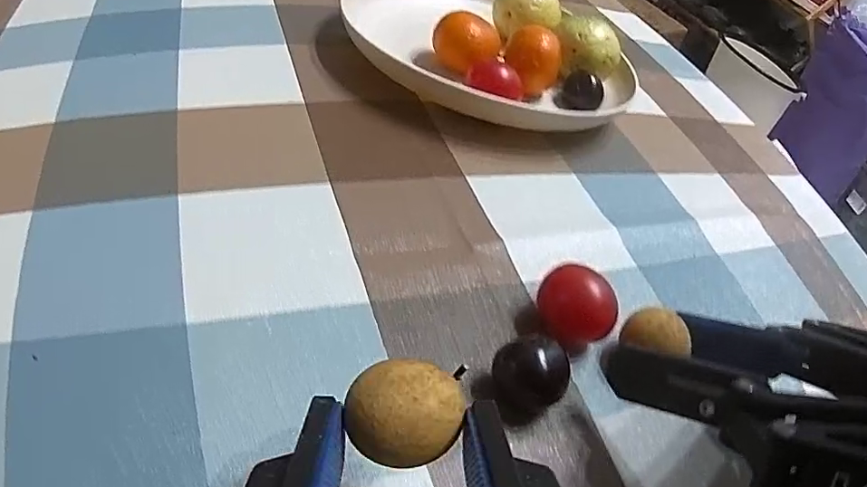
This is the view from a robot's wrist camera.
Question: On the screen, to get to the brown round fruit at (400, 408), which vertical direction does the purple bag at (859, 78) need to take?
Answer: down

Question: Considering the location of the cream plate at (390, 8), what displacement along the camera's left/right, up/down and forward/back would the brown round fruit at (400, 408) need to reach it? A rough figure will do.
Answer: left: 8 millimetres, up: 208 millimetres, forward: 239 millimetres

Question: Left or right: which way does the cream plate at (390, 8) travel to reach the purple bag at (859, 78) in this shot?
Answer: right

